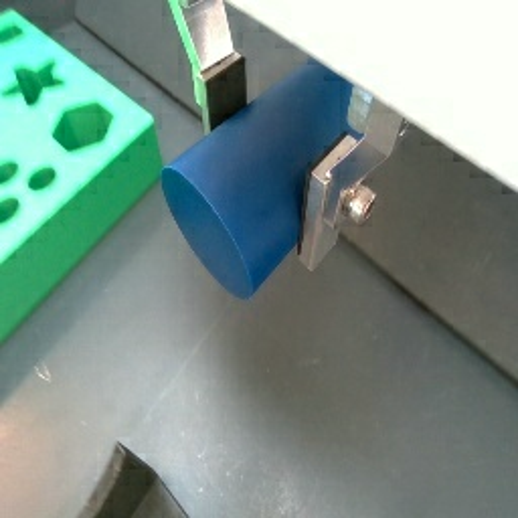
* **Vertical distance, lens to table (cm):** 23.6
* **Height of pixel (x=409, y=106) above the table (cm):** 19.9
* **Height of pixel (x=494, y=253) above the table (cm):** 4.8
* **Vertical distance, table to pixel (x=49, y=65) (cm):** 4.7
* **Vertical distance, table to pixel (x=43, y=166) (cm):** 4.9
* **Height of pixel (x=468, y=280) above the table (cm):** 3.1
